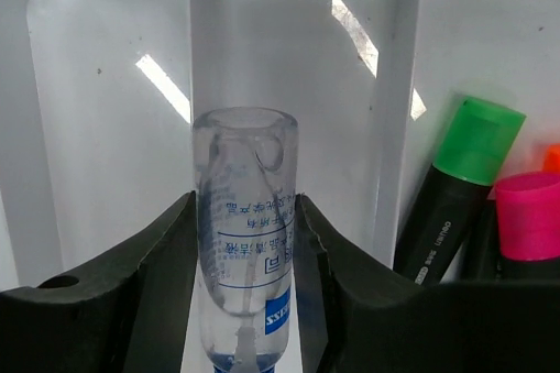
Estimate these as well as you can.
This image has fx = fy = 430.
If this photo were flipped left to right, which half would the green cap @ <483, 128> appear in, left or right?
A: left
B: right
A
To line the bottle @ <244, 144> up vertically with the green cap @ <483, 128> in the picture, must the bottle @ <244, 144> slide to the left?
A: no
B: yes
A
